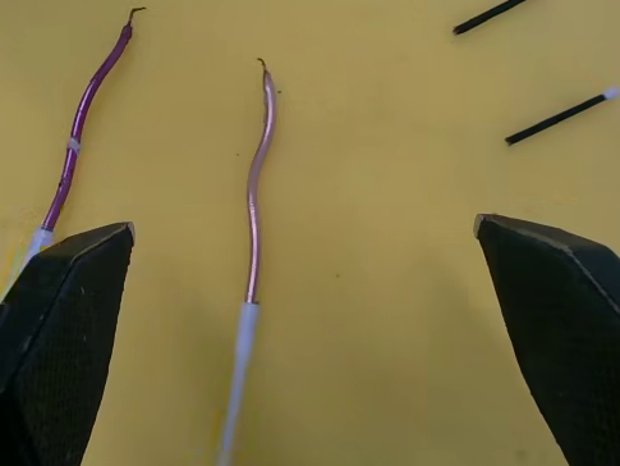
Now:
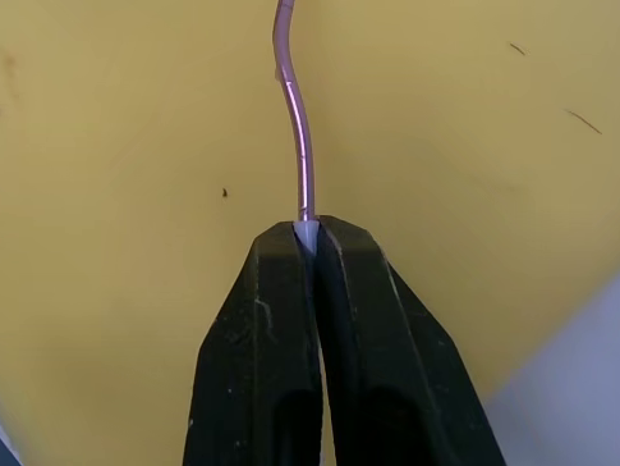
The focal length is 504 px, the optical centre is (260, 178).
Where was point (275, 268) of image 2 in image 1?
on the gripper
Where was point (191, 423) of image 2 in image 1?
on the gripper
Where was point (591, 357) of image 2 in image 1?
out of view
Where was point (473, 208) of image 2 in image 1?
out of view
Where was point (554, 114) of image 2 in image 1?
out of view
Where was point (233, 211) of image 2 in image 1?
out of view
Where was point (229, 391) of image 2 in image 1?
on the gripper
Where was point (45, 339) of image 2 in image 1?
out of view
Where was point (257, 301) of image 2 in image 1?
on the gripper
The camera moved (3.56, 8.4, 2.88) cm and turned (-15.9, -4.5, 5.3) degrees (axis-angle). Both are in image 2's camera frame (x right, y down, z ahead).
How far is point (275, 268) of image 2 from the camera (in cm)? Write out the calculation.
In image 1: it moves with the camera, so can't triangulate
Estimated depth ≈ 7.6 cm
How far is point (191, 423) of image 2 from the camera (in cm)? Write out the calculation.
In image 1: it moves with the camera, so can't triangulate
Estimated depth ≈ 5.8 cm
